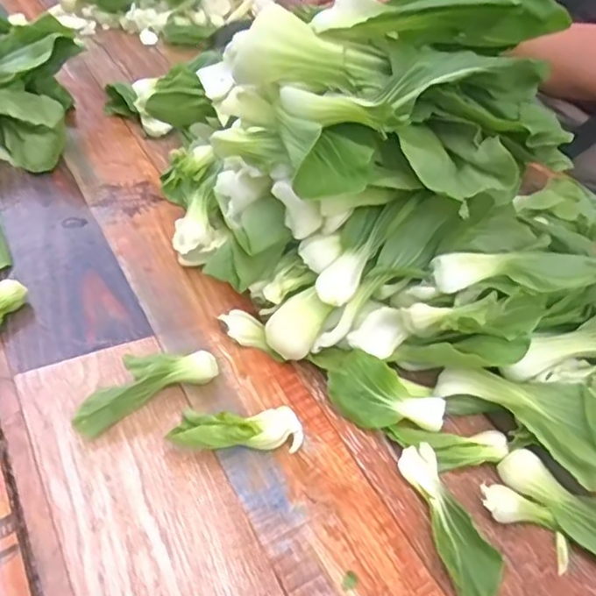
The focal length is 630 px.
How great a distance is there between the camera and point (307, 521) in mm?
358

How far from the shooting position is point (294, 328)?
1.401 feet

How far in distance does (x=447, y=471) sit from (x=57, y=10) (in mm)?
843

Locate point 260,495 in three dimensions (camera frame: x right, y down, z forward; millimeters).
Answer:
(-22, 115, 368)

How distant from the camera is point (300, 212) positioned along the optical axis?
16.52 inches

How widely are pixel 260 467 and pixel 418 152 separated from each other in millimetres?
215

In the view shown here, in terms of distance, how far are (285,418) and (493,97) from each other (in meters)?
0.242

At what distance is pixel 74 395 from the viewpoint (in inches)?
16.06

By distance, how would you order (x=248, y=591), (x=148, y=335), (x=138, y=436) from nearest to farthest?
1. (x=248, y=591)
2. (x=138, y=436)
3. (x=148, y=335)

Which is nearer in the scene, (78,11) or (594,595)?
(594,595)

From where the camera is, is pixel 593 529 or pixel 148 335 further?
pixel 148 335

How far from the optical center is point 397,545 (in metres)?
0.354

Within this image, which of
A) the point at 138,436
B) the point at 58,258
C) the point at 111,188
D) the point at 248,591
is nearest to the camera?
the point at 248,591

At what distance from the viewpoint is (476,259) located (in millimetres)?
412

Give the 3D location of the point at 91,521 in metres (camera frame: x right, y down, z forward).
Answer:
(-0.112, 0.122, 0.345)

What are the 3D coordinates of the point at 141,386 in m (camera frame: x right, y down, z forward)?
(-0.097, 0.055, 0.394)

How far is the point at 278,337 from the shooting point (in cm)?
43.1

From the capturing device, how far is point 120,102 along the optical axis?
0.680 m

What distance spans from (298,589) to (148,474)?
4.24 inches

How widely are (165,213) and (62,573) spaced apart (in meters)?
0.325

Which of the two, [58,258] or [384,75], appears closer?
[384,75]

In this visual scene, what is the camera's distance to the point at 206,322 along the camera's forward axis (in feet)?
1.528

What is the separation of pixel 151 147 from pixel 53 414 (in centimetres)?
34.4
